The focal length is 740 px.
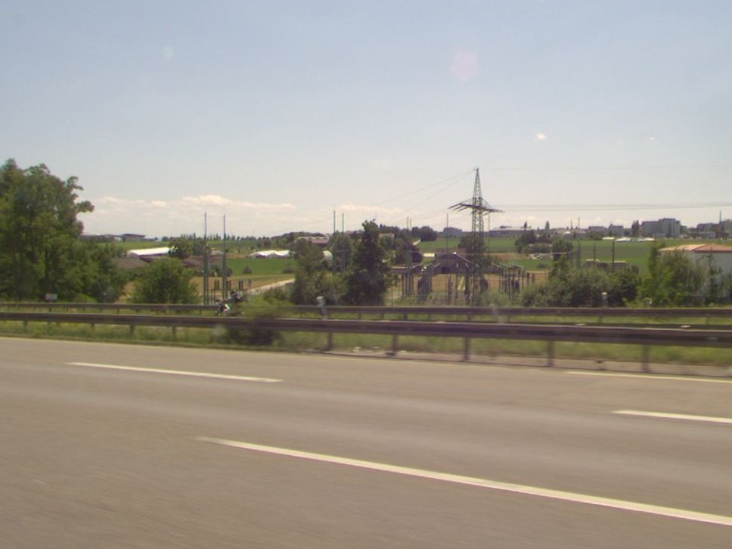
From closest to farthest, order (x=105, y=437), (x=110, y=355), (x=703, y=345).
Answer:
(x=105, y=437) < (x=703, y=345) < (x=110, y=355)

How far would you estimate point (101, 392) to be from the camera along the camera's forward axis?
11.3 meters

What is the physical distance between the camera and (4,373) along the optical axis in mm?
14120

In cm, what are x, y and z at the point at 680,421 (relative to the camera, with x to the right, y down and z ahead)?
(361, 162, 816)

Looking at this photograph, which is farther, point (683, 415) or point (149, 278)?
point (149, 278)

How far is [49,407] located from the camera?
9.97 m

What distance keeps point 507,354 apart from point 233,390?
762cm

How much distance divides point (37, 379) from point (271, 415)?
589 cm

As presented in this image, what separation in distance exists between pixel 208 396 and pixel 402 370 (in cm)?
438

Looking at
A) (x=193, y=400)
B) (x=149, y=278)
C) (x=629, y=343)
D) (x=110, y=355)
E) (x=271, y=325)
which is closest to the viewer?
(x=193, y=400)

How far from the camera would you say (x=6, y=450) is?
7.31 metres

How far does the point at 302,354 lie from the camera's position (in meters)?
17.8

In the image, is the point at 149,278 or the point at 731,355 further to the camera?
the point at 149,278

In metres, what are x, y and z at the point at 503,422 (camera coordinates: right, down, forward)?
(1.57, 1.62, 8.33)

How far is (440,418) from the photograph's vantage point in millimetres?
8686

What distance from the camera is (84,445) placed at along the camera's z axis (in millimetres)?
7535

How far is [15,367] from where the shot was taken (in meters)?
15.2

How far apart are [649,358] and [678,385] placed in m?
4.51

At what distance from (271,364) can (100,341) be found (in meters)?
9.05

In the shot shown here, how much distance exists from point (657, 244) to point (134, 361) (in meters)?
24.0

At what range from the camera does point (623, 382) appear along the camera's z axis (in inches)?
469

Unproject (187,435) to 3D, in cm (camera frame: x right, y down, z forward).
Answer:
(-183, 161, 793)

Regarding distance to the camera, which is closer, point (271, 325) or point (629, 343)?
point (629, 343)
